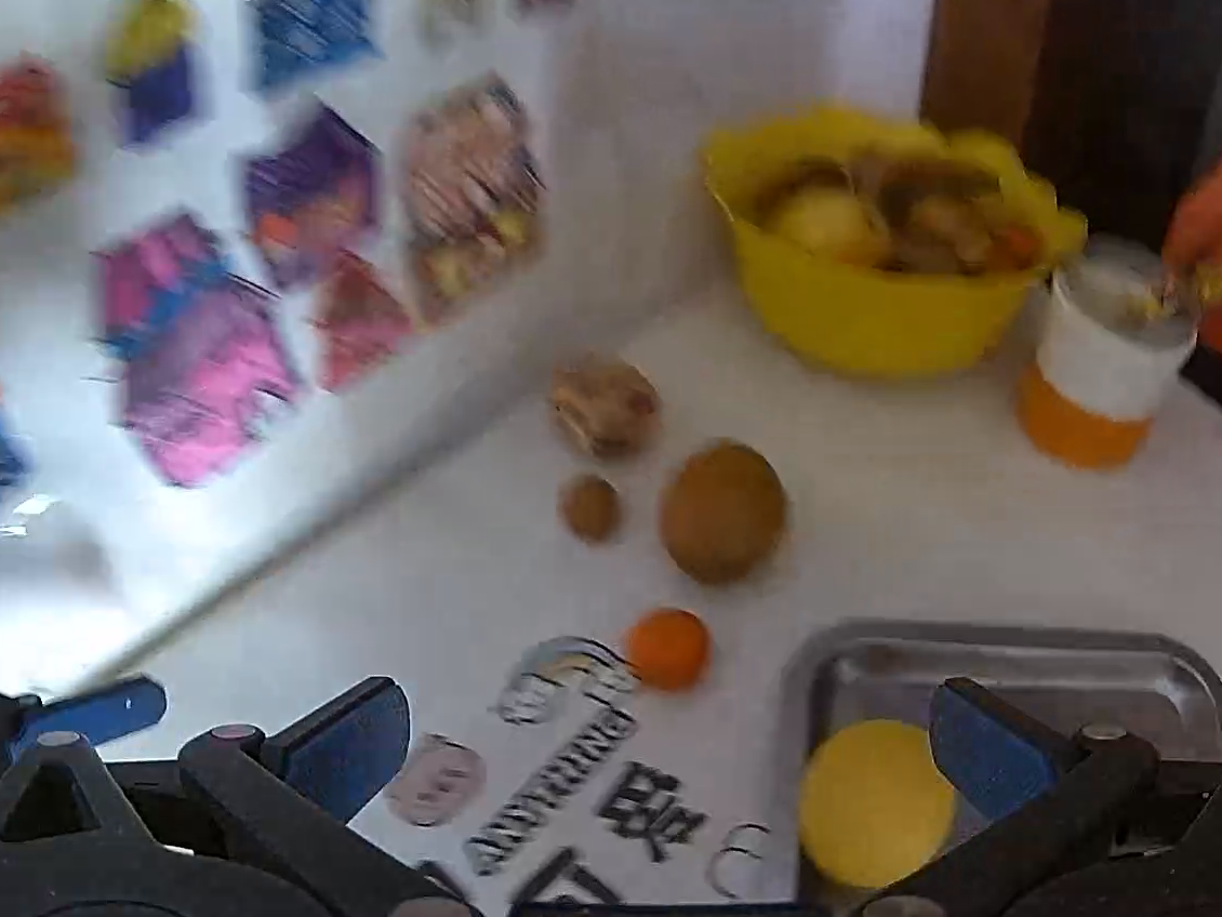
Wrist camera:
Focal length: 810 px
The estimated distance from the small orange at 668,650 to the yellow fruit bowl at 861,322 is 19.9cm.
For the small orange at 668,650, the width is 3.5cm.
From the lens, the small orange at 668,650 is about 31.6cm away.
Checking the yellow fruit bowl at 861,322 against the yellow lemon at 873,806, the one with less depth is the yellow lemon.
